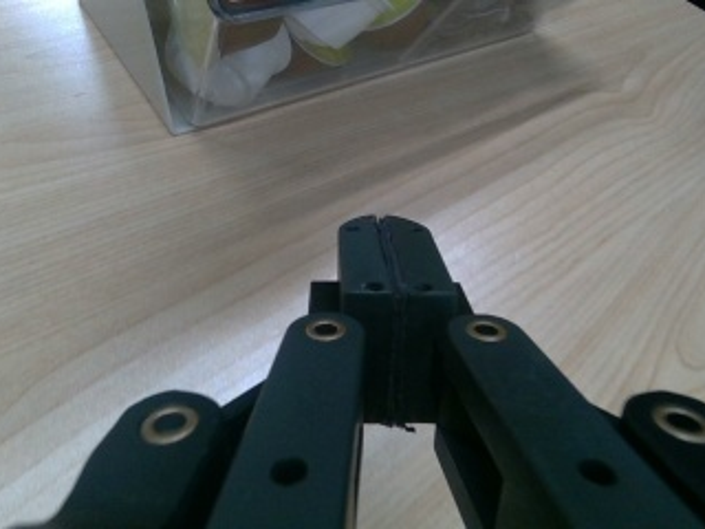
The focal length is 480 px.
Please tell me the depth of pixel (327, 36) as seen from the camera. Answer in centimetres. Pixel (327, 36) sits about 19.4 centimetres away.
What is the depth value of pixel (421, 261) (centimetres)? I'd say 9.7 centimetres.
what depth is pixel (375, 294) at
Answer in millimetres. Roughly 85 millimetres from the viewpoint.
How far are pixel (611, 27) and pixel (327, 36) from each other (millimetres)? 271 millimetres
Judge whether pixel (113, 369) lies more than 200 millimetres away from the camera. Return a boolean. false
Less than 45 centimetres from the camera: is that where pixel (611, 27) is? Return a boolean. true
